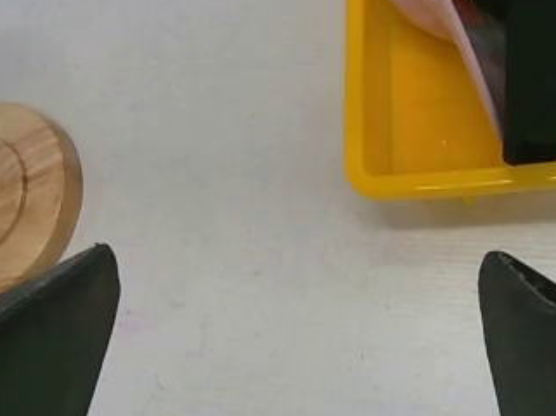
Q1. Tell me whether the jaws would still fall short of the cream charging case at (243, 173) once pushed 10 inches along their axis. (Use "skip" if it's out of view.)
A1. skip

